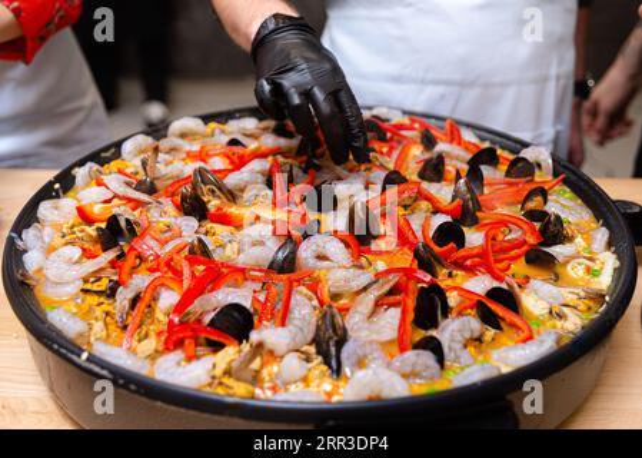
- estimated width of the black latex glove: 88 millimetres
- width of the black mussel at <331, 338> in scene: 26 millimetres
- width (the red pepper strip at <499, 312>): 9 millimetres
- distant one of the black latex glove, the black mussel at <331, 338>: the black latex glove
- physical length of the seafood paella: 545 millimetres
